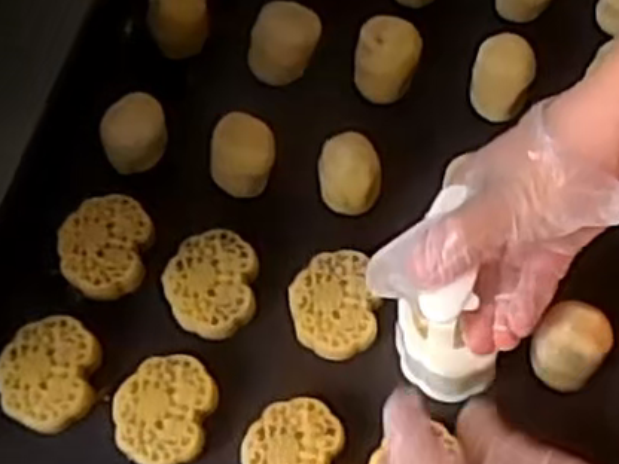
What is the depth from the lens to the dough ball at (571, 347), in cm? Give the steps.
Opposite edges: (597, 308), (542, 384)
True size across the line of sight ≈ 5.2 cm
Size in the image = √((597 − 542)² + (384 − 308)²) = 94 px
Focal length ≈ 980 px
Depth = focal length × true size / size in the image = 980 × 5.2 / 94 = 54.2 cm
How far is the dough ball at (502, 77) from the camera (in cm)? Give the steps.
Opposite edges: (503, 32), (503, 123)
True size across the line of sight ≈ 5.9 cm
Size in the image = 123 − 32 = 91 px
Depth = focal length × true size / size in the image = 980 × 5.9 / 91 = 63.5 cm
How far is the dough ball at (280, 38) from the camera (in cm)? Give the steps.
Opposite edges: (283, 0), (283, 87)
True size across the line of sight ≈ 5.7 cm
Size in the image = 87 − 0 = 87 px
Depth = focal length × true size / size in the image = 980 × 5.7 / 87 = 64.2 cm
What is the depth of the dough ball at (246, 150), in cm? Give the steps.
Opposite edges: (242, 112), (242, 199)
True size across the line of sight ≈ 5.4 cm
Size in the image = 199 − 112 = 87 px
Depth = focal length × true size / size in the image = 980 × 5.4 / 87 = 60.8 cm
